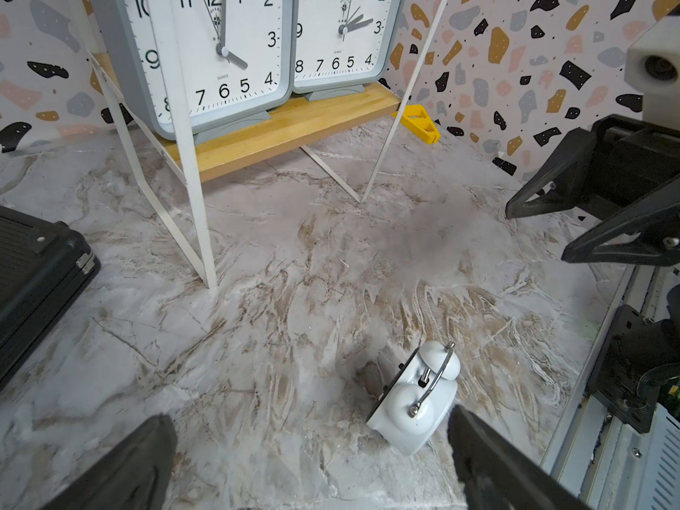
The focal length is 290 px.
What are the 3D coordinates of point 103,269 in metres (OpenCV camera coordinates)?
(-0.279, 0.016, 0.309)

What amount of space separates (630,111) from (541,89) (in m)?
0.147

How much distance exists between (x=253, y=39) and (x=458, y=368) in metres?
0.306

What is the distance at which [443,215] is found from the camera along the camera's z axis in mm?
534

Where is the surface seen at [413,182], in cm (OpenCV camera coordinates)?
(13.7, -12.9, 56.8)

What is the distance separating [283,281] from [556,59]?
2.173 ft

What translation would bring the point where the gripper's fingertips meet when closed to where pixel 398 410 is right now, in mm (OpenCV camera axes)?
(54, 61, 134)

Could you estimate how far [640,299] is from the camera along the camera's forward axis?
0.532 metres

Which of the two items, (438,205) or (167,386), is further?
(438,205)

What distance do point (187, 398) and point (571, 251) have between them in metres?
0.348

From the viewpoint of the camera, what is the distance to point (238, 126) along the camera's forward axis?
0.254m

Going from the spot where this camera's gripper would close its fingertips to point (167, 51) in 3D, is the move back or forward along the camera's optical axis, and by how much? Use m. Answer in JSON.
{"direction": "forward", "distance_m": 0.064}

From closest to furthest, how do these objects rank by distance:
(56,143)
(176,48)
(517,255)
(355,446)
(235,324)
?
(176,48), (355,446), (235,324), (56,143), (517,255)

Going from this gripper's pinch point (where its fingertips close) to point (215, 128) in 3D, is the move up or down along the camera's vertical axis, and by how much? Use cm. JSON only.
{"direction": "up", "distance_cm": 15.4}

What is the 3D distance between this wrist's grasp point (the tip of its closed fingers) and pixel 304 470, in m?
0.214

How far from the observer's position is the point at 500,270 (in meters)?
0.491

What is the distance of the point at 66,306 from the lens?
26.6 cm

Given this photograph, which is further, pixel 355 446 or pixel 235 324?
pixel 235 324

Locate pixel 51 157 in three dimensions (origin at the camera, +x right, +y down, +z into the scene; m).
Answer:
(-0.419, -0.134, 0.378)

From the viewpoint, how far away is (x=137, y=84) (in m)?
0.187

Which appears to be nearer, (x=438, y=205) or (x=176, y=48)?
(x=176, y=48)

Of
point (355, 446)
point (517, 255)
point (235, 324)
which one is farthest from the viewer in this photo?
point (517, 255)

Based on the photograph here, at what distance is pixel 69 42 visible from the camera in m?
0.370

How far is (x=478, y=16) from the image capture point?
2.148 ft

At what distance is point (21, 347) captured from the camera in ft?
0.745

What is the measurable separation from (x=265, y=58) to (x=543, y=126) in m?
0.648

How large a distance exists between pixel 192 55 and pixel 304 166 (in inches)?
12.65
